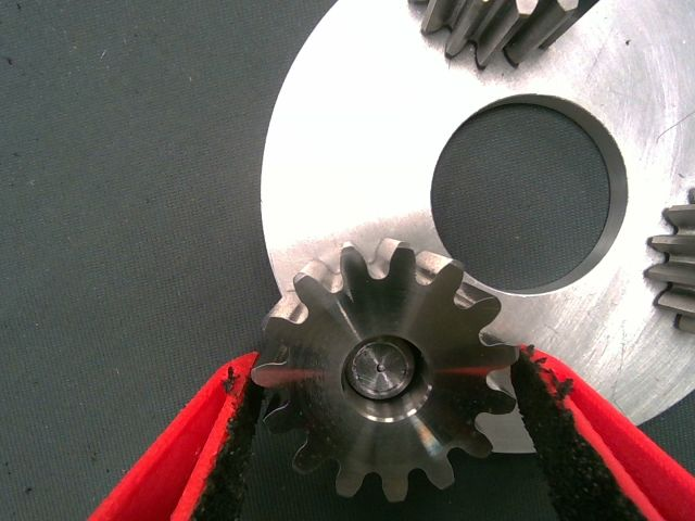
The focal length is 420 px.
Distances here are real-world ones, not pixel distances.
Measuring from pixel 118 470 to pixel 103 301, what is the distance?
0.159 ft

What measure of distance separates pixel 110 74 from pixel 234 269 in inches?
2.36

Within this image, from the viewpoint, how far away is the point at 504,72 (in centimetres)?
10.1

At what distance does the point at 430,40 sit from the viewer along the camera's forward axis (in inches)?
3.92

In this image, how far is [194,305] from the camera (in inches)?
4.44

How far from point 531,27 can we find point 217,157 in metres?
0.08

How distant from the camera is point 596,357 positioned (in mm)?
109

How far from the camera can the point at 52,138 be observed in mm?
109

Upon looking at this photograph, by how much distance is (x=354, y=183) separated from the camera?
0.338ft

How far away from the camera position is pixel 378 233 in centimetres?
10.5

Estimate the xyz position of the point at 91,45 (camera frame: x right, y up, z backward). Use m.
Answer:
(-0.068, 0.054, -0.107)

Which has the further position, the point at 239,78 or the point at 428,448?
the point at 239,78

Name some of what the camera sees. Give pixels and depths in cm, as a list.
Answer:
- silver plate (348, 164): 10.3 cm
- larger gear (383, 418): 8.1 cm

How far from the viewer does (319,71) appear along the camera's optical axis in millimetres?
100

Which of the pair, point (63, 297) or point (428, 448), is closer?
point (428, 448)

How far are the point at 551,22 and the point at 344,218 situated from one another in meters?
0.06

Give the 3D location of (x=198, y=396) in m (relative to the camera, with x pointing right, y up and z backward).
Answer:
(-0.030, -0.027, -0.079)
